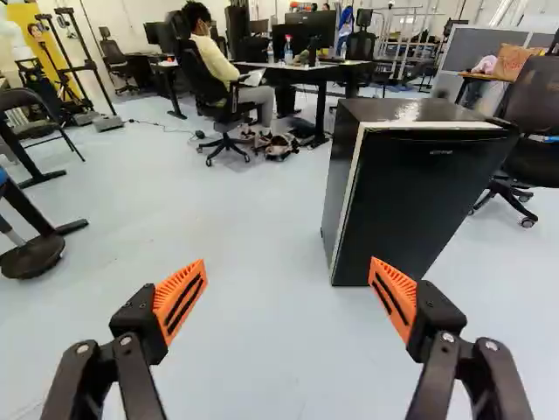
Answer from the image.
Which is farther out, the surface at [243, 140] or the surface at [201, 319]?
Answer:
the surface at [243, 140]
Which is farther out, the surface at [516, 389] or the surface at [237, 74]?
Answer:
the surface at [237, 74]
Which is farther out, the surface at [153, 96] or the surface at [333, 259]?
Answer:
the surface at [153, 96]
In the actual world, the surface at [237, 74] is how far from the surface at [201, 319]? Spell it out.
Answer:
one hundred eighty-three centimetres
From this vantage point, how far off is the surface at [315, 29]? Spell it out.
Answer:
two hundred twenty-three centimetres
How far is it from the surface at [315, 29] over to the surface at [516, 389]? Spell it out.
Answer:
three hundred two centimetres
